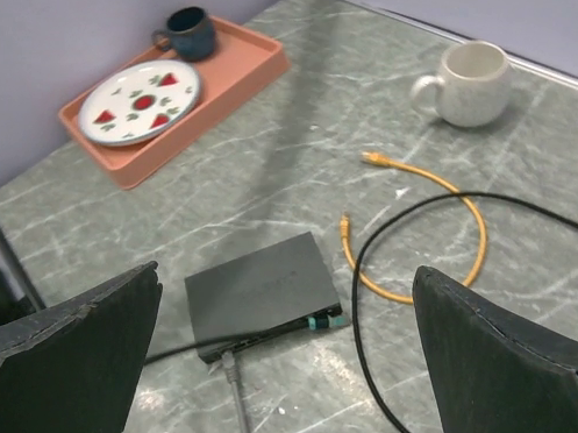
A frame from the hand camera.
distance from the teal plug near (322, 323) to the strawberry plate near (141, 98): 50.8 centimetres
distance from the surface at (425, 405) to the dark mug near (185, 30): 66.8 centimetres
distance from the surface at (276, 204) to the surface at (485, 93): 29.6 centimetres
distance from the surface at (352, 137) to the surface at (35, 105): 52.7 centimetres
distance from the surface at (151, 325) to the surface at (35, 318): 4.8 centimetres
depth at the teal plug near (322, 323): 48.0 centimetres
